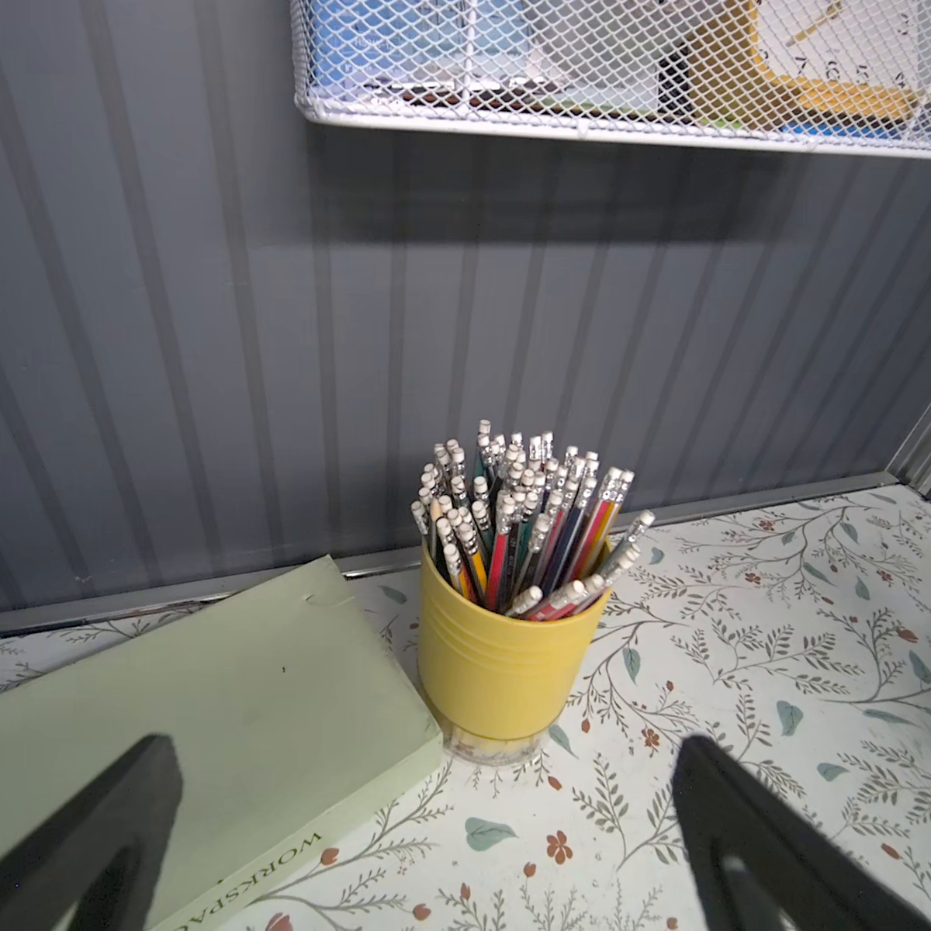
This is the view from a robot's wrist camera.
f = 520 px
If crop_x is updated from the yellow pencil cup at (498, 667)'s center x to the pale green book at (276, 690)'s center x, does the crop move toward the right or left?
Left.
If a robot misplaced the pale green book at (276, 690) onto the yellow pencil cup at (498, 667)'s location, which direction in the image fixes it, right or left?
Left.
